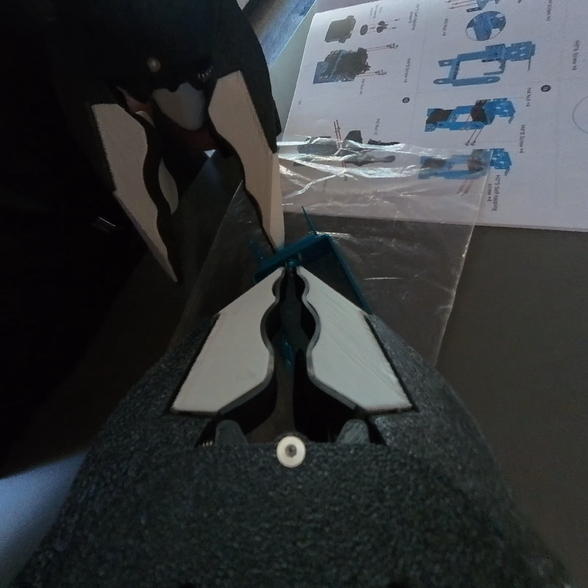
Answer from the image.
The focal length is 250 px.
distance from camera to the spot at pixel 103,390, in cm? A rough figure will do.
20 cm.

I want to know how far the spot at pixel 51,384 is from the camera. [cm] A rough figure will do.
21 cm.

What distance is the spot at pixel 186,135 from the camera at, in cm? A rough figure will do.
17 cm.

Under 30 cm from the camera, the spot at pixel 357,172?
Yes.

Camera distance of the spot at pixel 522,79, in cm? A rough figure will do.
17 cm.

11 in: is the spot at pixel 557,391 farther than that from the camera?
No.

